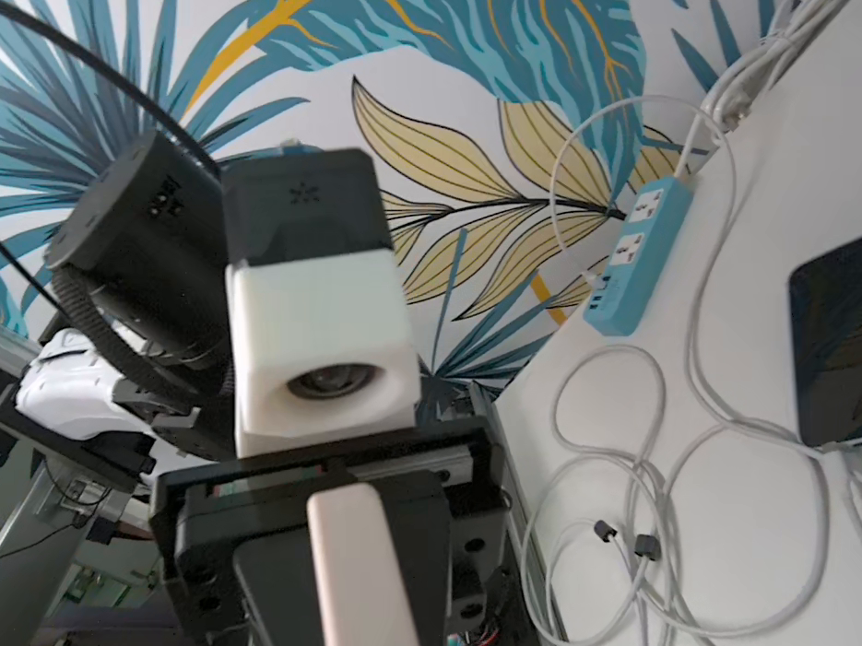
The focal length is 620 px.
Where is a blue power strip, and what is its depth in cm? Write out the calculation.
Pixel: (652, 226)
Opposite edges: (603, 333), (673, 178)
Apparent span = sqrt((673 - 603)^2 + (333 - 178)^2) = 170 px
True span ≈ 16.6 cm
Depth = focal length * true span / apparent span = 620 * 16.6 / 170 = 60.5 cm
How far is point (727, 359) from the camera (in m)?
0.502
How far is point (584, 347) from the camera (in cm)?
67.5
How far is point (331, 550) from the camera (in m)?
0.111
